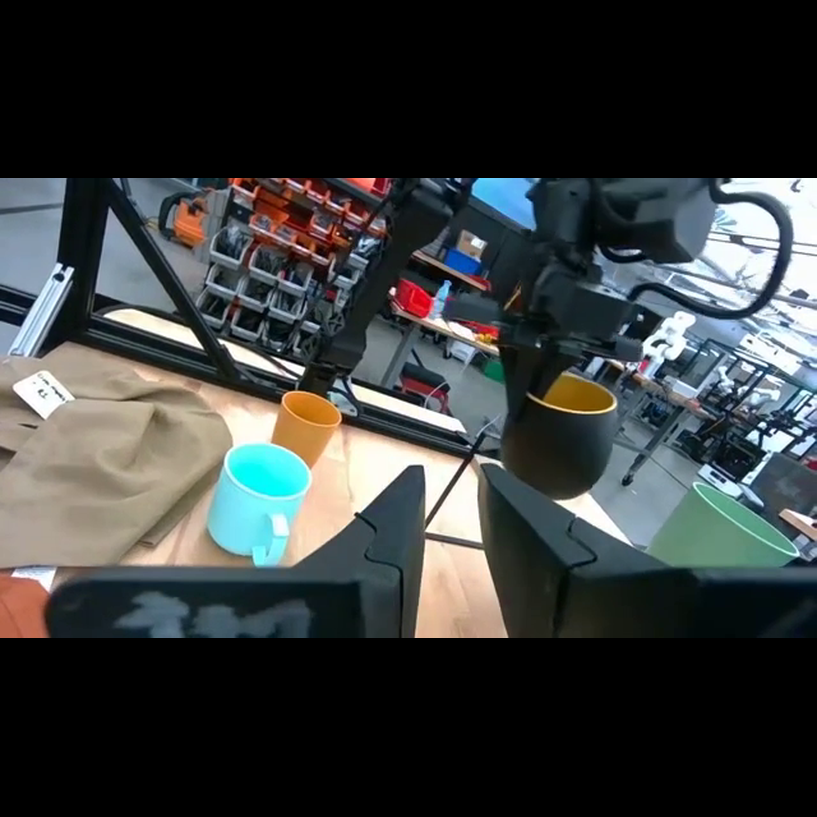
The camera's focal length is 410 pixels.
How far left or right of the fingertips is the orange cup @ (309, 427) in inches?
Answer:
5in to the left.
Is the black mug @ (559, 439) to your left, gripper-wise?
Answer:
No.
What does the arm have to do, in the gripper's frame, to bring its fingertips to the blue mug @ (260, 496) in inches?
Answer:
6in to the left / 6in down / 9in forward.
